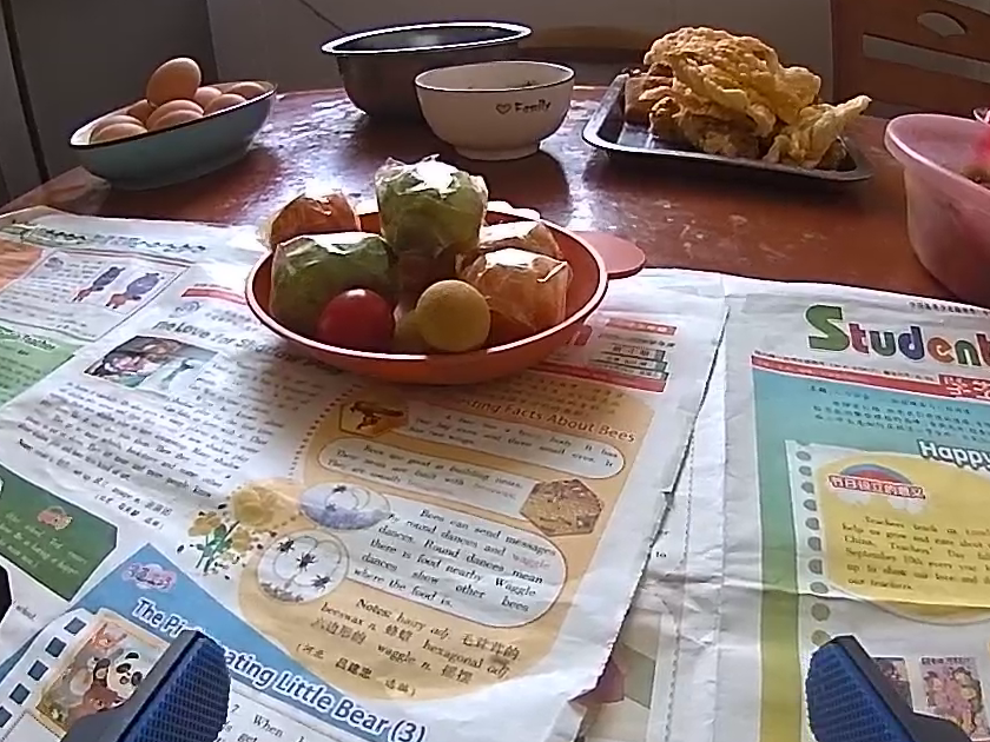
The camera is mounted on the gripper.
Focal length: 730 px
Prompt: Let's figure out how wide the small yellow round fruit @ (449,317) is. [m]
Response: Just about 0.027m.

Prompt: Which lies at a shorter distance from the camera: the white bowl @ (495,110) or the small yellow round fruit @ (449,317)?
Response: The small yellow round fruit sits closer.

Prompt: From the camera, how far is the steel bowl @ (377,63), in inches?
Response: Estimated at 20.8in.

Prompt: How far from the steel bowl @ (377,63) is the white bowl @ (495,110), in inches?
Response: My estimate is 6.2in.

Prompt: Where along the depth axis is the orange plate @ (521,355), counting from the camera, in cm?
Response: The depth is 25.0cm.

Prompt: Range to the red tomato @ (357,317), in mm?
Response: Maybe 261mm.

